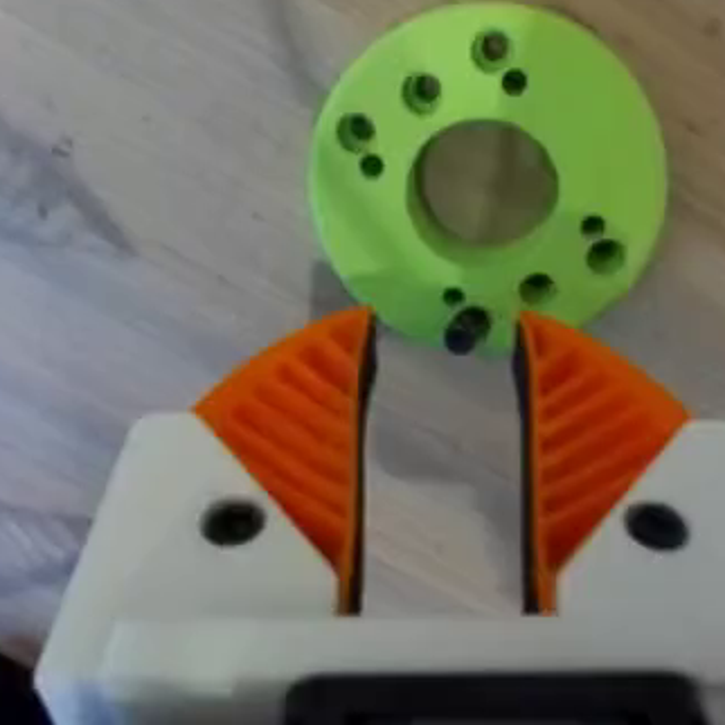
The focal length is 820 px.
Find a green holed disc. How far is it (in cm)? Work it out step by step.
Location: (485, 61)
Edge pixels: (321, 231), (653, 117)
Apparent size = √((653 - 321)² + (231 - 117)²) = 351 px
Actual size ≈ 8.8 cm
Depth = focal length × actual size / apparent size = 820 × 8.8 / 351 = 20.6 cm
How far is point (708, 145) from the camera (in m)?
0.21
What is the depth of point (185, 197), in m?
0.24
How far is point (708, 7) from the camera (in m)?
0.20
